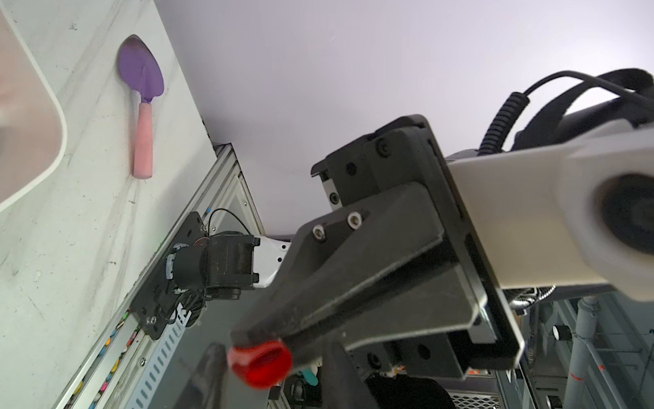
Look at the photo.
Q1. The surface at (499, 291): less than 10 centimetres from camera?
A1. no

